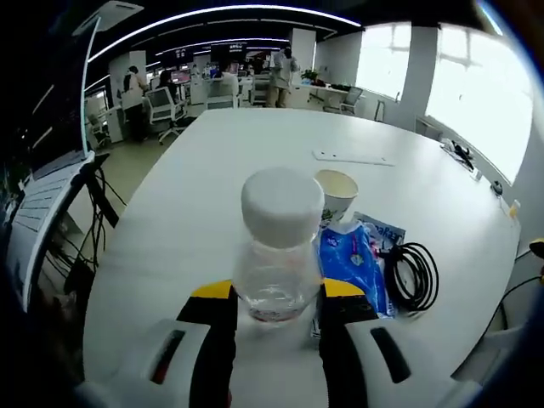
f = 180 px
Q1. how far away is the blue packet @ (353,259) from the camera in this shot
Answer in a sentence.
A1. Along the camera's viewing axis, the blue packet @ (353,259) is 20.5 cm out.

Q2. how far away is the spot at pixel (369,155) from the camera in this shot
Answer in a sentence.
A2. Along the camera's viewing axis, the spot at pixel (369,155) is 52.2 cm out.

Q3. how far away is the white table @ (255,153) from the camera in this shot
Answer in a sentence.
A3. Along the camera's viewing axis, the white table @ (255,153) is 46.2 cm out.

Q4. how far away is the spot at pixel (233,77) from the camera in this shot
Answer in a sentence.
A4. Along the camera's viewing axis, the spot at pixel (233,77) is 193.5 cm out.

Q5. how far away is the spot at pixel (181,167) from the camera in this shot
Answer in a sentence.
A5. Along the camera's viewing axis, the spot at pixel (181,167) is 40.3 cm out.

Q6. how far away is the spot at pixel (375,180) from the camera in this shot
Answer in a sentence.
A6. Along the camera's viewing axis, the spot at pixel (375,180) is 40.8 cm out.

